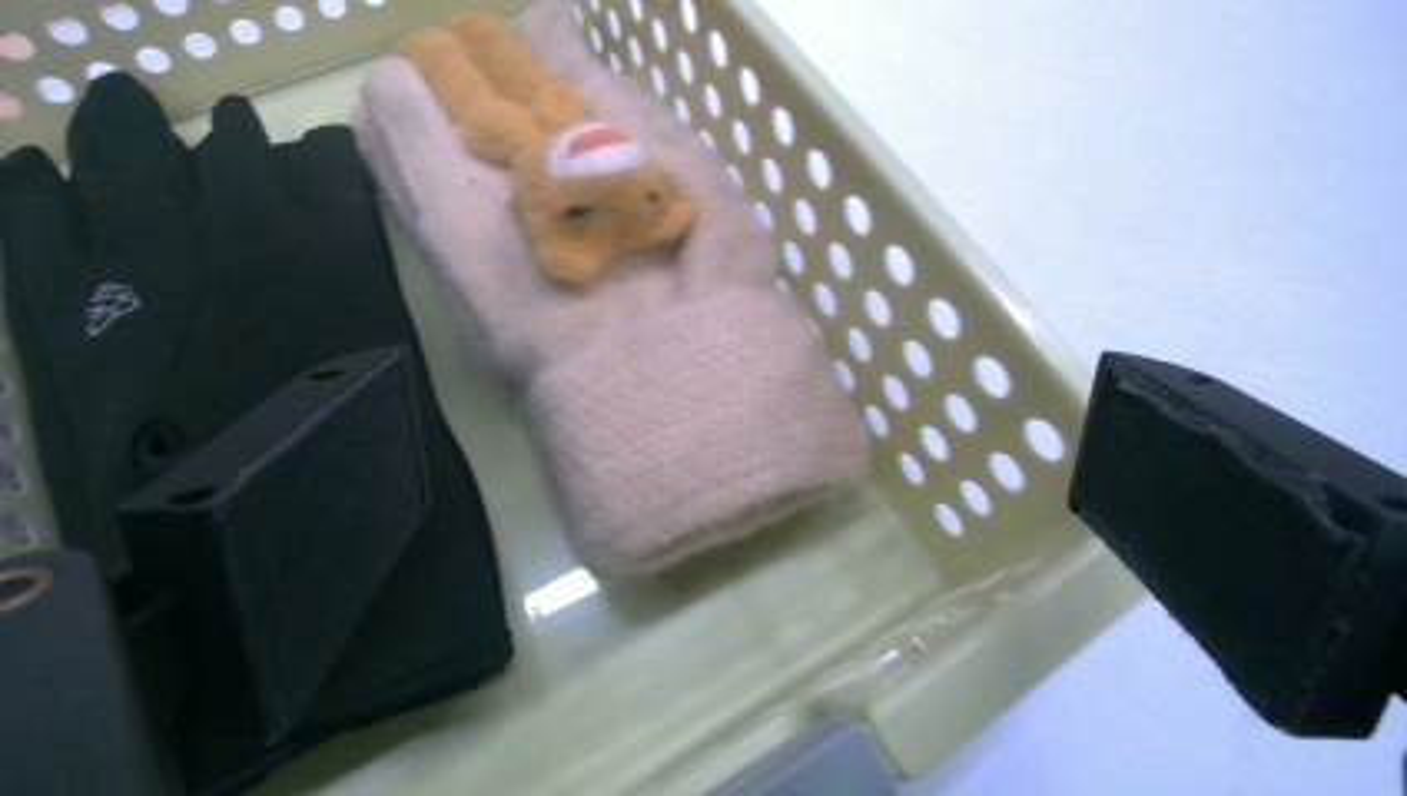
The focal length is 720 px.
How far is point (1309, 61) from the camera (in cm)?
28.8
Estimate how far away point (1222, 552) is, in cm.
7.1
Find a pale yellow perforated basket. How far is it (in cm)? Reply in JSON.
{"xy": [897, 608], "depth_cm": 18.2}
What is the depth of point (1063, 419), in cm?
12.9
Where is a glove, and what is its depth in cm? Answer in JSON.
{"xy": [695, 422], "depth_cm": 16.2}
